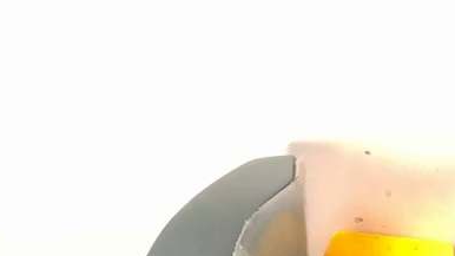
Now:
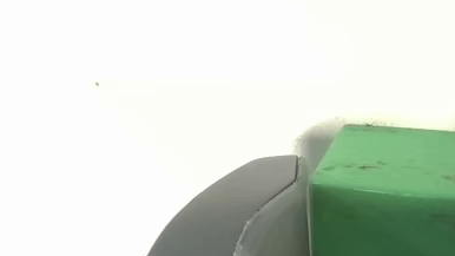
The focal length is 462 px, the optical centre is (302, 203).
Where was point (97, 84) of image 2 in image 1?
out of view
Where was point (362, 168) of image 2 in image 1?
out of view
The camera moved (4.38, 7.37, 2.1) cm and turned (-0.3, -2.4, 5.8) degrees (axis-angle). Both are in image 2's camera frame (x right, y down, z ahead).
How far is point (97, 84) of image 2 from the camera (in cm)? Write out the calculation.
In image 1: out of view, so can't triangulate
Depth: about 16.5 cm
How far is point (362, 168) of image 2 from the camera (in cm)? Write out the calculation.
In image 1: out of view, so can't triangulate
Depth: about 11.7 cm
